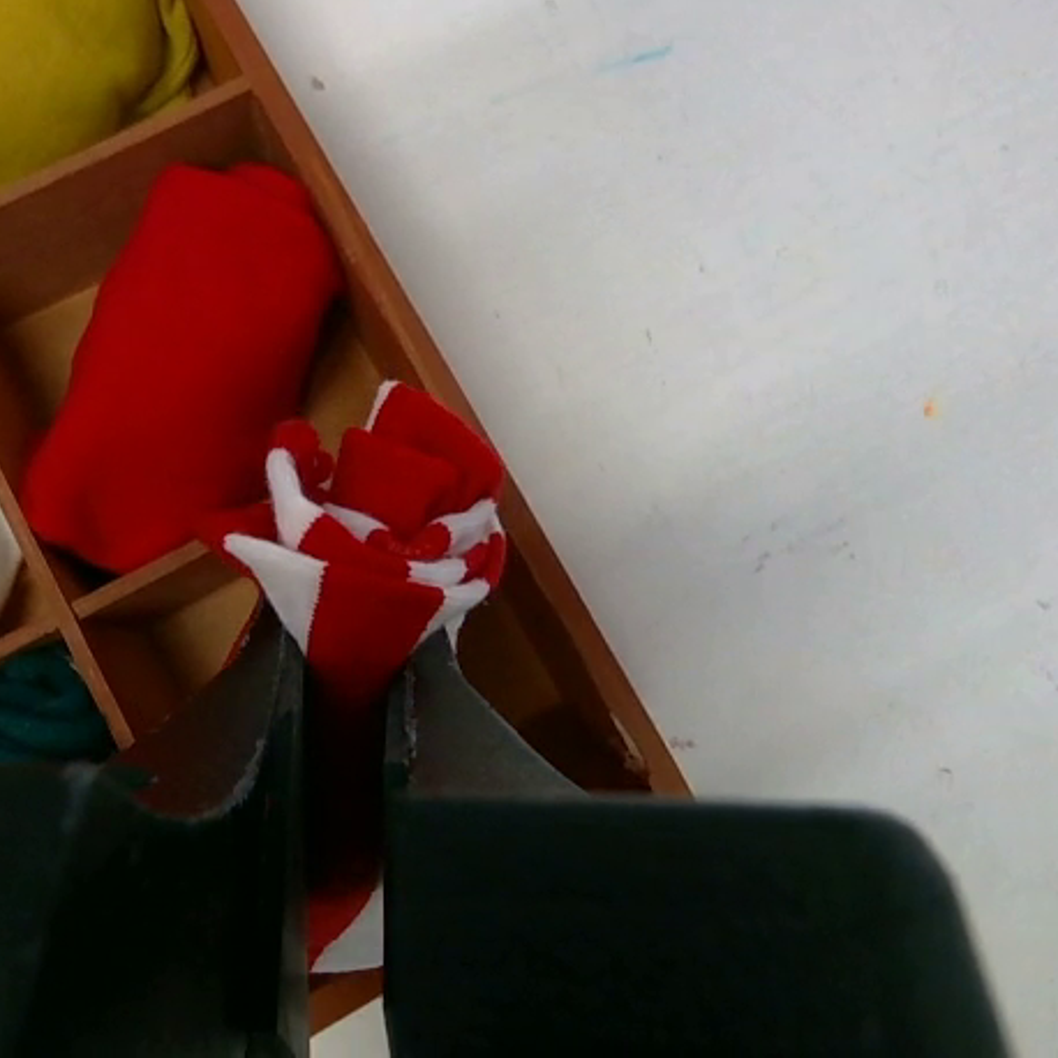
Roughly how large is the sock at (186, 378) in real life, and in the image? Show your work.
True size ≈ 8.9 cm
Endpoints: (111, 569), (269, 169)
Size in the image = √((269 - 111)² + (569 - 169)²) = 430 px
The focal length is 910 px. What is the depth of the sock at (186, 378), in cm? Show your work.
Distance from the camera = focal length × true size / size in the image = 910 × 8.9 / 430 = 18.8 cm
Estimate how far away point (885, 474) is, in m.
0.228
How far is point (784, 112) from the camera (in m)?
0.243
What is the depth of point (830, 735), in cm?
21.7
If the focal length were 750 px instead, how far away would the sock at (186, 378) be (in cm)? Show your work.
Distance from the camera = focal length × true size / size in the image = 750 × 8.9 / 430 = 15.5 cm
